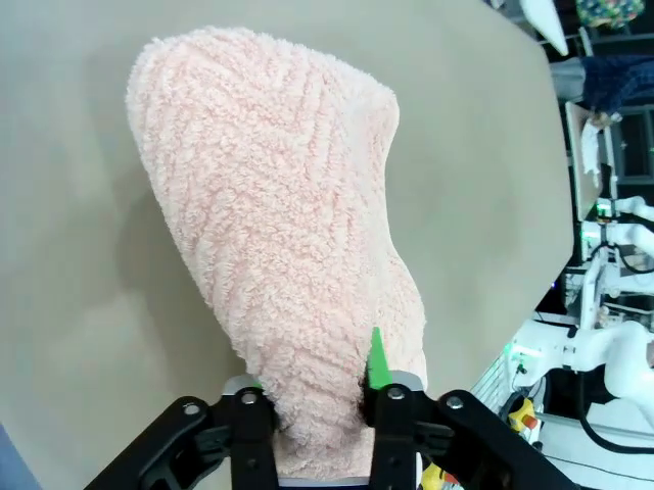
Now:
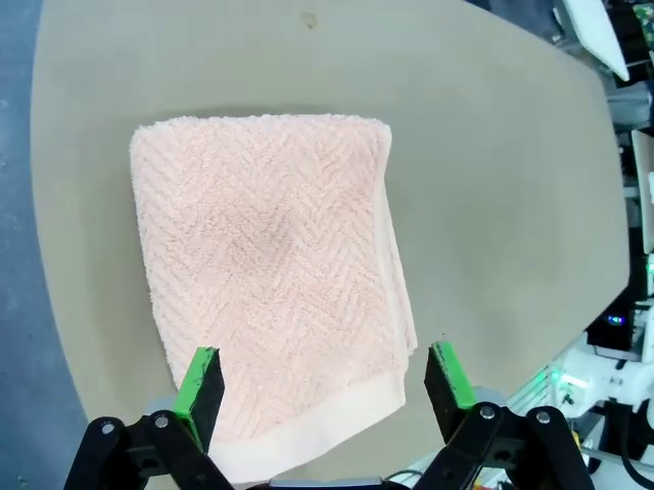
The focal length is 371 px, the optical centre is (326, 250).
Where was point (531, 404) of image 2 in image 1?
[486, 377]
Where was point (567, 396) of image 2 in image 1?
[520, 366]
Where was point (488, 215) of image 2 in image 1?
[456, 194]
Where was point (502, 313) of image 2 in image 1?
[471, 296]
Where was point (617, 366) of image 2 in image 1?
[569, 335]
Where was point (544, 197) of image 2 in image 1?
[502, 172]
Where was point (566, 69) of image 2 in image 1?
[516, 42]
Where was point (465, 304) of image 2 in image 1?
[438, 292]
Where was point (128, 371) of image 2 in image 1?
[77, 429]
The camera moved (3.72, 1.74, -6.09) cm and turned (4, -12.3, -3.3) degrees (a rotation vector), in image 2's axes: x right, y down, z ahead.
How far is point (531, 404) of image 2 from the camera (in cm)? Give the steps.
Same point in image 1: (486, 377)
Lens distortion: too large to triangulate
Estimated depth ≈ 76.9 cm
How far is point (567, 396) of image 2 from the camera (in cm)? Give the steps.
Same point in image 1: (520, 366)
Lens distortion: too large to triangulate
Estimated depth ≈ 78.9 cm
